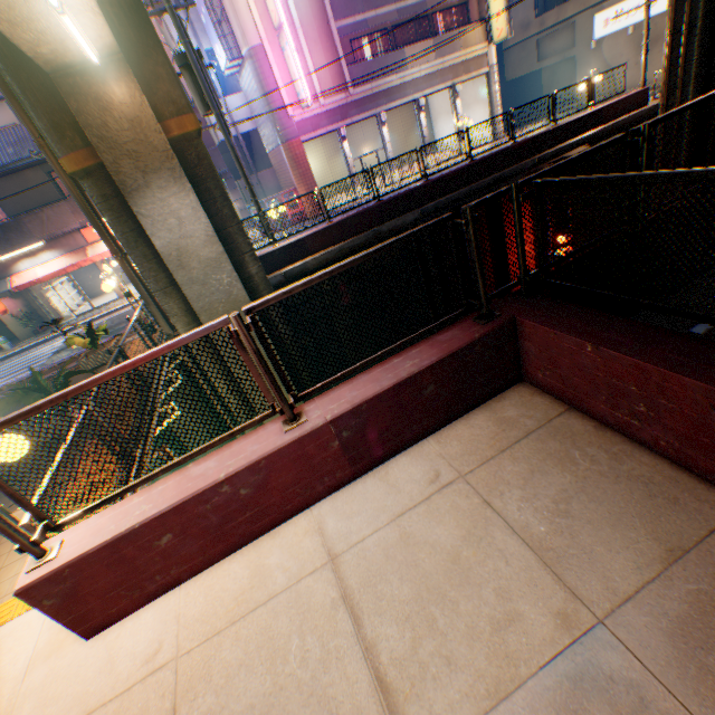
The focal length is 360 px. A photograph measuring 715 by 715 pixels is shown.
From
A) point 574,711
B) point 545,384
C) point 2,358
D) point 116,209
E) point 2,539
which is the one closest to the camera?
point 574,711

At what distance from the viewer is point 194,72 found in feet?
35.9

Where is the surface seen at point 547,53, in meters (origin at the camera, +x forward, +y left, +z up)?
(30.25, -16.12, 25.76)

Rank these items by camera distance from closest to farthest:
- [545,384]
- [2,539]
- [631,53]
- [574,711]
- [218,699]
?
1. [574,711]
2. [218,699]
3. [545,384]
4. [2,539]
5. [631,53]

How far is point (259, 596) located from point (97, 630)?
5.60 ft

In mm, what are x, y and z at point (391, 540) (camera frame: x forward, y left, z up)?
(3328, -317, -1700)

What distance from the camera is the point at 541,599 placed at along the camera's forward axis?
2.59 m

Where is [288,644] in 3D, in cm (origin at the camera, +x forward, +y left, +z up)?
(288, 55, -231)

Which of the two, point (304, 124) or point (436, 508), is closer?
point (436, 508)

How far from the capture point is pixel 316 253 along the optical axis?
1370cm

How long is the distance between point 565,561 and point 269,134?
86.0 feet

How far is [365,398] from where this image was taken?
3703 mm

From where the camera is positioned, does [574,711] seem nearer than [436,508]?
Yes

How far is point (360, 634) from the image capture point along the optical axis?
2.78m

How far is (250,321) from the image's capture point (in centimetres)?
318

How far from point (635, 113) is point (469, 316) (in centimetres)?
2005

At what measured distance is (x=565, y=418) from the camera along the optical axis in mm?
3828

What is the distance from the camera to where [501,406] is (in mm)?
4273

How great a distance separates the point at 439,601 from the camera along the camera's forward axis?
2787mm

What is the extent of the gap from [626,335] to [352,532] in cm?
312

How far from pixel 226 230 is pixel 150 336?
12.0 feet

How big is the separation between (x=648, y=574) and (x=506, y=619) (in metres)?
1.04

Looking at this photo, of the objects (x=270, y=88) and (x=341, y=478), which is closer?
(x=341, y=478)
